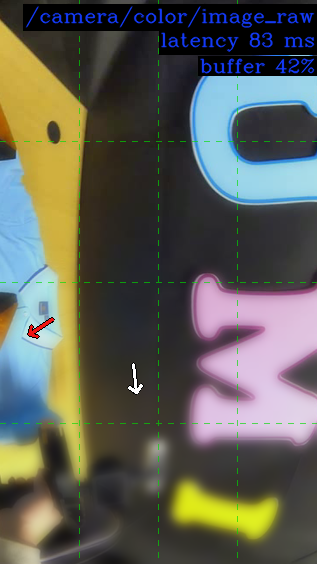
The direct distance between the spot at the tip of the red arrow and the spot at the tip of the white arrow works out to 10.6 inches.
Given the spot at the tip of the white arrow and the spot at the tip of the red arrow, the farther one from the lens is the spot at the tip of the white arrow.
